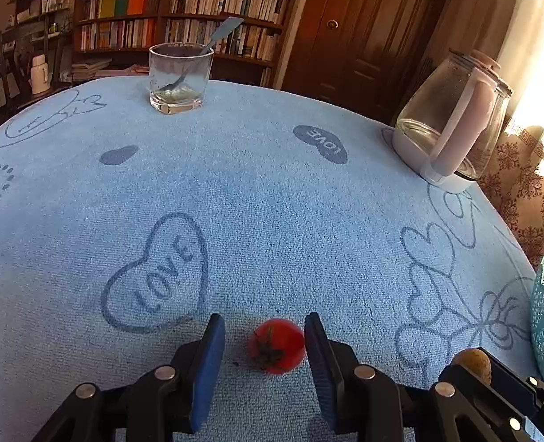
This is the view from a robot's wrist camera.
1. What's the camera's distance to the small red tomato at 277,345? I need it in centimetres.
10.9 cm
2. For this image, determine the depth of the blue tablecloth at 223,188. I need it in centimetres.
20.2 cm
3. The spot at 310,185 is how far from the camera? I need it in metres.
0.232 m
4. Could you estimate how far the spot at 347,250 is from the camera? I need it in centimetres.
18.9 cm
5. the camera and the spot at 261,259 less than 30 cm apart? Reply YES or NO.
YES
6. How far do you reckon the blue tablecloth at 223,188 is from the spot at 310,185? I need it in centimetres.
7.6 cm
